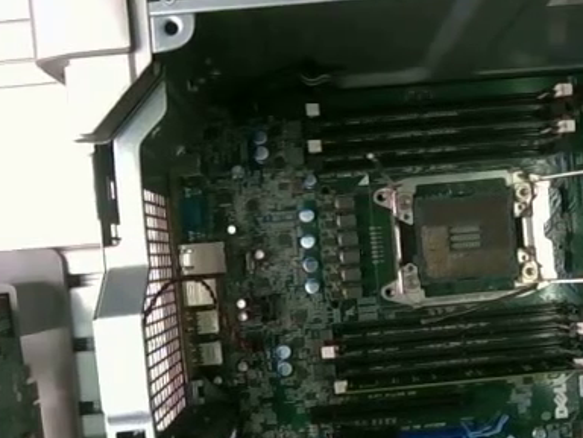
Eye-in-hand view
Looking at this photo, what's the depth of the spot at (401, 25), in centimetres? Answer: 25.1 cm.
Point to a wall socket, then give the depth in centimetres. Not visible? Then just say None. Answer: None
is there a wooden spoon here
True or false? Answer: False.
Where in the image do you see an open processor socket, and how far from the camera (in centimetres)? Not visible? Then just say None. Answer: (462, 233), 34.4 cm
